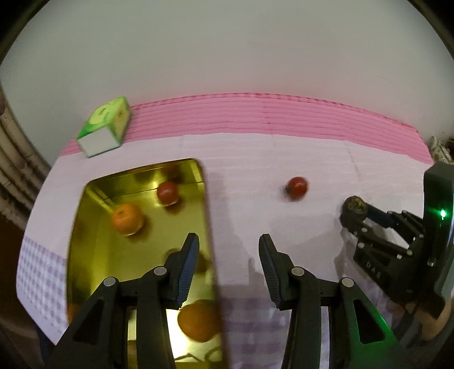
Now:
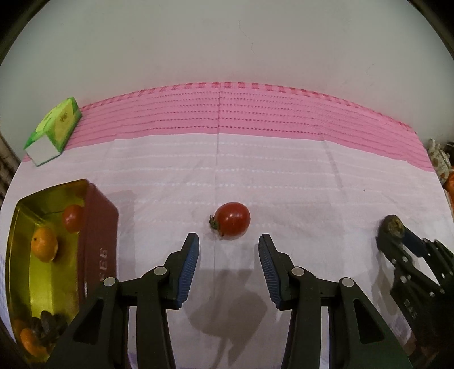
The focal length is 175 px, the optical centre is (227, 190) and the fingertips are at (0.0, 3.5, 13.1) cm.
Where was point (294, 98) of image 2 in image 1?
[319, 107]
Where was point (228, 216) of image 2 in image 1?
[297, 184]
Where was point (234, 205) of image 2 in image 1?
[297, 177]
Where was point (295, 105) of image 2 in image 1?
[321, 113]
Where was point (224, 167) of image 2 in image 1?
[281, 156]
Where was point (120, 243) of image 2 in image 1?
[216, 209]
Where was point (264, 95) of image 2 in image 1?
[297, 105]
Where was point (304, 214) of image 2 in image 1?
[334, 187]
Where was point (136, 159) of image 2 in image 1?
[213, 150]
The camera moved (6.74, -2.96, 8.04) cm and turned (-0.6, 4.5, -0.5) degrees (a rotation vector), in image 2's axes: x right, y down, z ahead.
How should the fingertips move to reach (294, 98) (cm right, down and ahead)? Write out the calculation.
In image 1: (319, 107)
Lens distortion: too large to triangulate
Estimated depth ≈ 25.7 cm
Right of the camera ≈ 11.6 cm
Down from the camera ≈ -16.0 cm
Offset = (right, down, depth) − fingertips = (11.6, -16.0, 25.7) − (0.0, 3.5, 13.1) = (11.6, -19.5, 12.6) cm
Between the fingers? no
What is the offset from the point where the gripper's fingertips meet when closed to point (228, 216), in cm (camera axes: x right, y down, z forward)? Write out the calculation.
In image 1: (297, 184)
Lens distortion: too large to triangulate
Estimated depth ≈ 13.0 cm
Right of the camera = (x − centre x) × depth ÷ focal length = (228 − 227) × 13.0 ÷ 175 = 0.1 cm
Down from the camera = (y − centre y) × depth ÷ focal length = (216 − 190) × 13.0 ÷ 175 = 1.9 cm
Offset = (right, down, depth) − fingertips = (0.1, 1.9, 13.0) − (0.0, 3.5, 13.1) = (0.1, -1.6, -0.1) cm
Between the fingers? maybe
